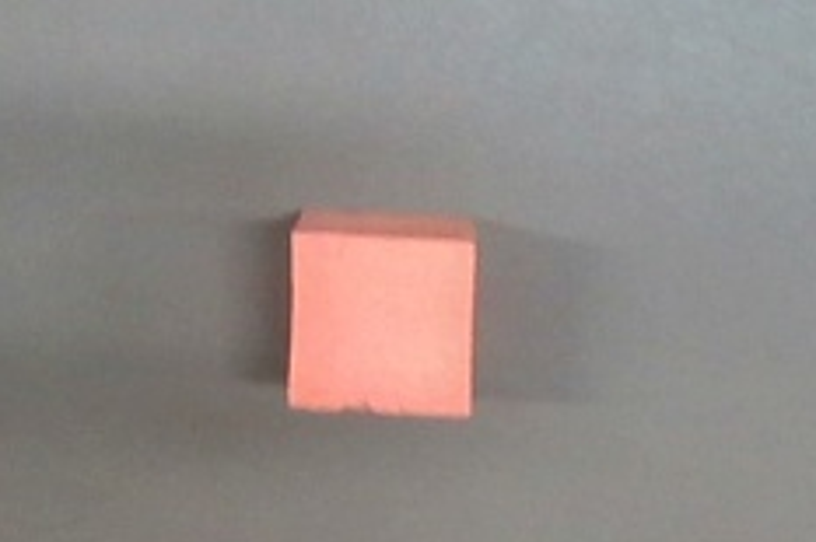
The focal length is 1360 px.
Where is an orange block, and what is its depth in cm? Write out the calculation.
Pixel: (383, 281)
Opposite edges: (293, 310), (475, 317)
Size in pixels = sqrt((475 - 293)^2 + (317 - 310)^2) = 182 px
Physical size: about 6.2 cm
Depth = focal length * physical size / size in pixels = 1360 * 6.2 / 182 = 46.3 cm
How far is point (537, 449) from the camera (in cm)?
53.0
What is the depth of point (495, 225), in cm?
51.2
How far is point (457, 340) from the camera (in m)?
0.462
